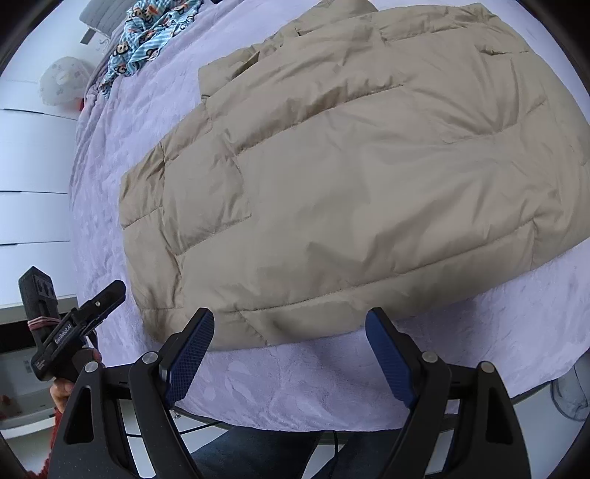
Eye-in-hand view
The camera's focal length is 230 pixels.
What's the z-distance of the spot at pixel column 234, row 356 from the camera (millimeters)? Depth: 216 mm.
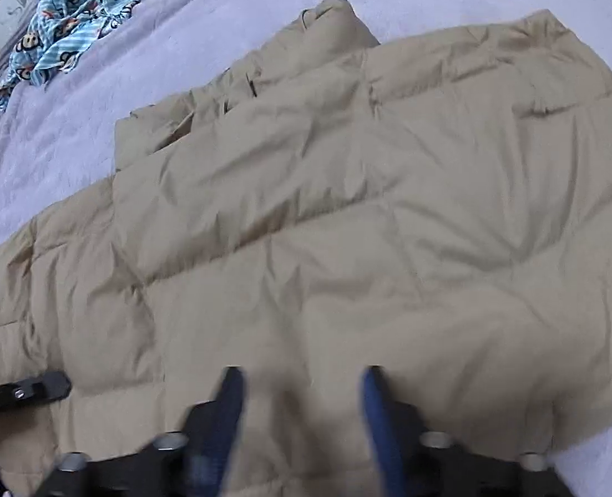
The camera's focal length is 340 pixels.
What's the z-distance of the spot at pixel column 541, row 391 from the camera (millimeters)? Depth: 112 mm.
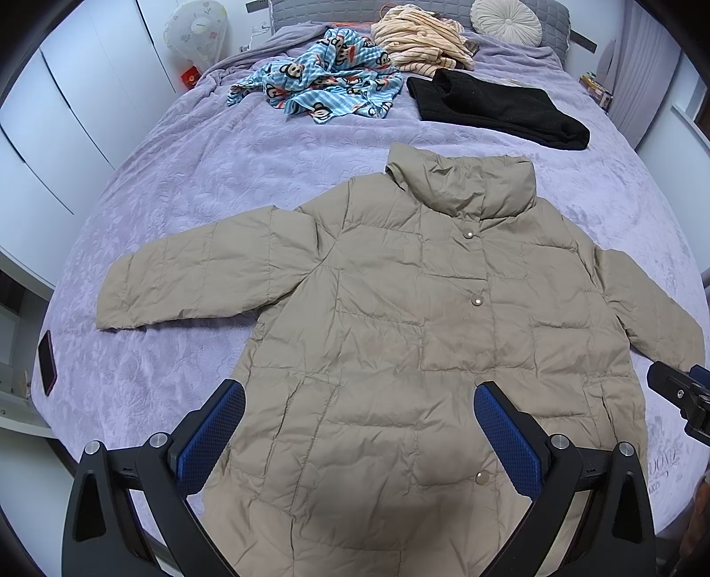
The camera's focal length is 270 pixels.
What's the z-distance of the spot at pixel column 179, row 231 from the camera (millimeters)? Depth: 395 mm.
